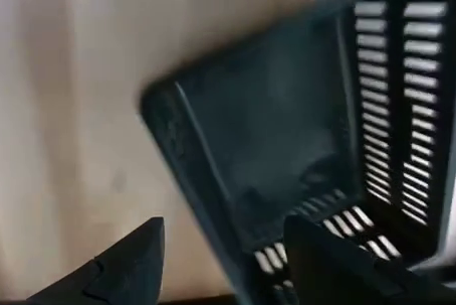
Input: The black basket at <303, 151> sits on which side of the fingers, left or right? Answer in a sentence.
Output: To reach the black basket at <303, 151>, the hand has to go right.
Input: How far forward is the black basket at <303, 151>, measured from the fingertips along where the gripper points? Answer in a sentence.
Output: The black basket at <303, 151> lies ahead of the gripper tips, along the gripper axis, by 8.6 cm.
